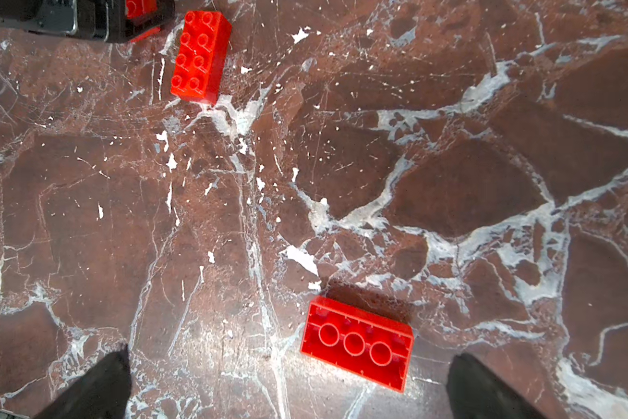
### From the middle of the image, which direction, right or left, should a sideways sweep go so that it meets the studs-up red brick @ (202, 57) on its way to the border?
Left.

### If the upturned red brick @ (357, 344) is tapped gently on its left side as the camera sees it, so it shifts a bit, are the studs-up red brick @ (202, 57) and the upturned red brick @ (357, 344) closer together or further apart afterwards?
Further apart.

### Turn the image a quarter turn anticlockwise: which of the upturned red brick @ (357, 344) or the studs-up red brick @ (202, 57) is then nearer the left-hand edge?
The studs-up red brick.

